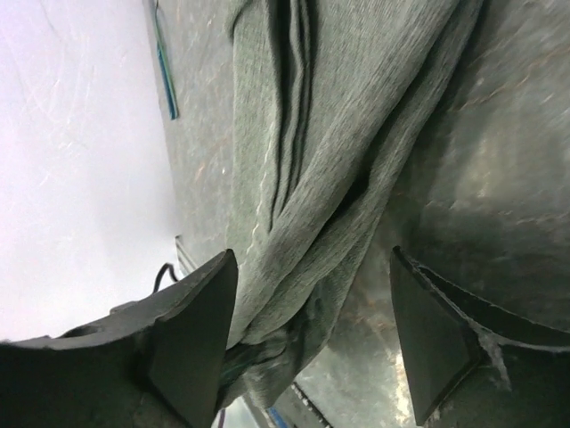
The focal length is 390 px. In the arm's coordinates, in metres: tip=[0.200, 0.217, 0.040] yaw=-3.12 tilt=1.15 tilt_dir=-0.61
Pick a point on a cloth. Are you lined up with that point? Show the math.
Cloth: at (346, 62)
Spot straight below the gripper: (312, 258)
Error right in the picture ≈ -0.027 m (as if seen from straight overhead; perspective puts the point's pixel right of the landing spot)
Error up in the picture ≈ 0.073 m
Picture right, in the arm's axes = (cos(yaw), sin(yaw)) = (cos(-3.12), sin(-3.12)) = (-1.000, -0.022)
Picture up, in the arm's axes = (-sin(yaw), cos(yaw)) = (0.022, -1.000)
Move = error right × picture right + error up × picture up = -0.027 × (-1.000, -0.022) + 0.073 × (0.022, -1.000) = (0.029, -0.072) m
Target = tip + move = (0.200, 0.217) + (0.029, -0.072) = (0.229, 0.145) m
Distance to move = √(0.029² + (-0.072)²) = 0.078 m
Lined up (within 0.02 m)? 0.078 ≥ 0.02, so no
